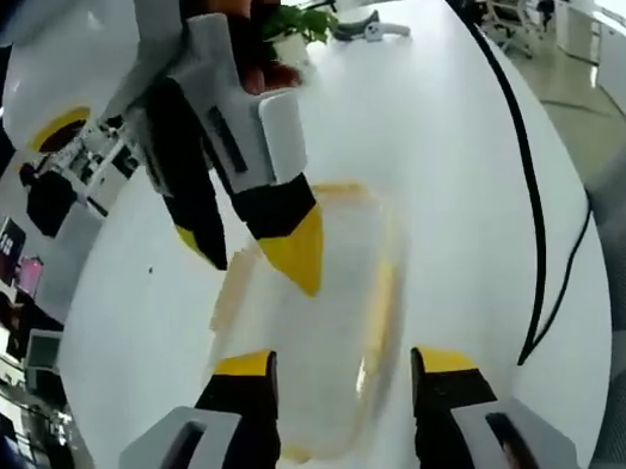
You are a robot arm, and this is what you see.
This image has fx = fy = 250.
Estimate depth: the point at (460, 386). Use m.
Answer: Approximately 0.063 metres
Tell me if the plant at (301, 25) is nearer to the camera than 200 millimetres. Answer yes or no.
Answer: No
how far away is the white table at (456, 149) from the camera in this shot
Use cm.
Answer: Approximately 24.2 centimetres
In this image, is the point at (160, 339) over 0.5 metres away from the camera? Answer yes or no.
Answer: No
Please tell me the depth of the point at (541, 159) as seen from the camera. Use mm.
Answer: Approximately 188 millimetres
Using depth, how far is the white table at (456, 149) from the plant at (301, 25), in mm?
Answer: Approximately 502 millimetres
